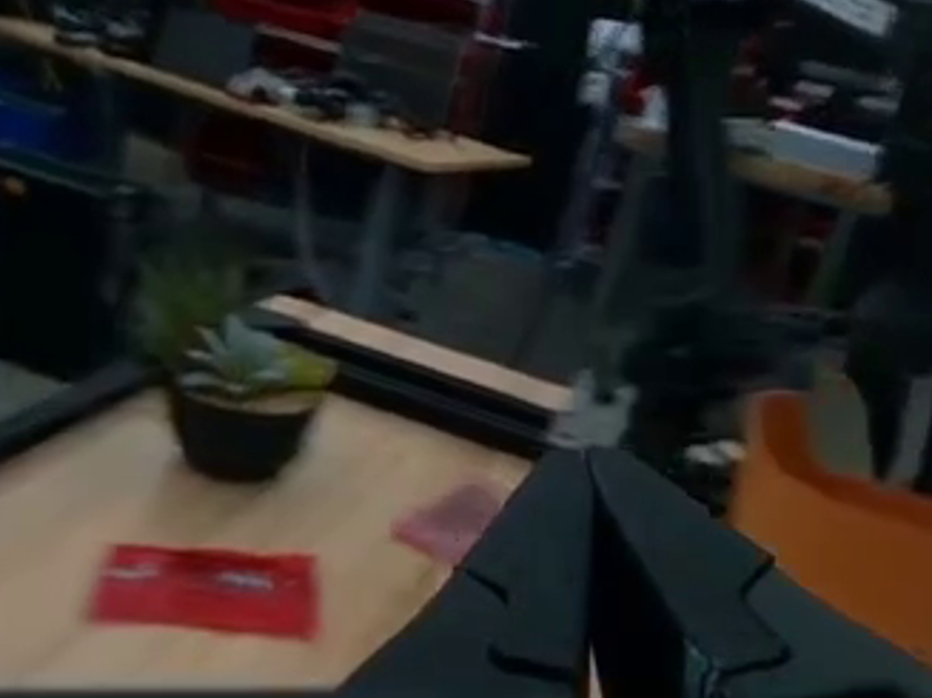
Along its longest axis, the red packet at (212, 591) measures 0.110m.
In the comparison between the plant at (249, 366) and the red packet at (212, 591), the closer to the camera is the red packet.
